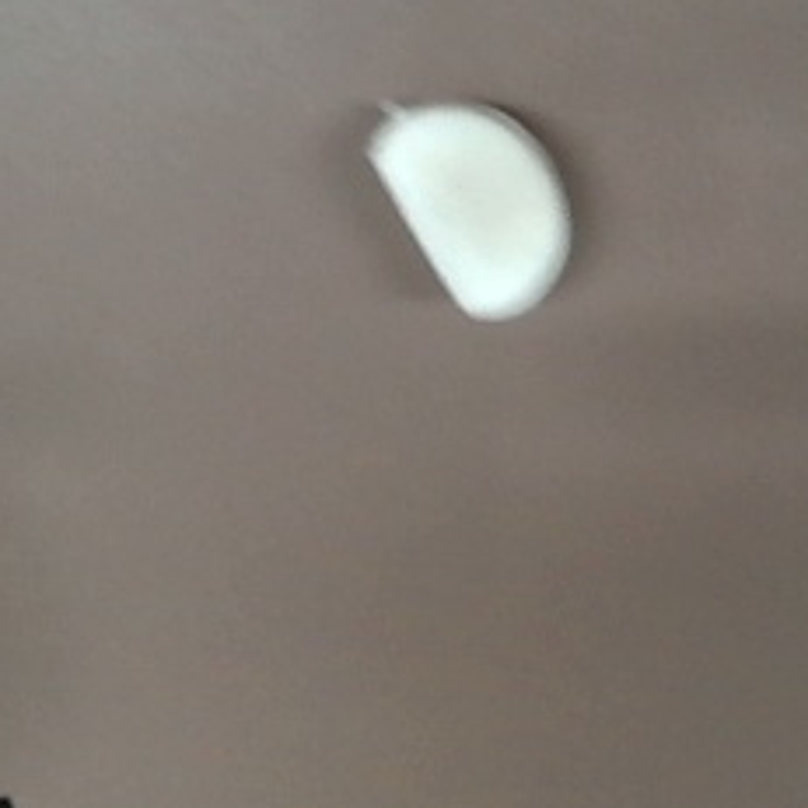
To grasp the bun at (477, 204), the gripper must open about 4.5 centimeters.
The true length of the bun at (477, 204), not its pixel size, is 6.4 centimeters.
